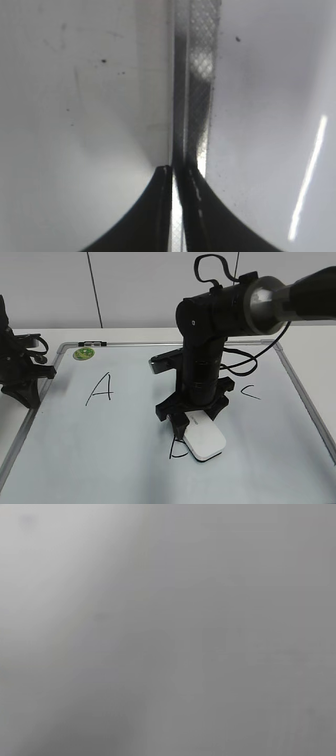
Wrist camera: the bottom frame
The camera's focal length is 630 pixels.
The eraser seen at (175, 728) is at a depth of 9.2 cm.
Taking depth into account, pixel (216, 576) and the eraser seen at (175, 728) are 2.3 cm apart.
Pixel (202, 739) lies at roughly 9.2 cm from the camera.
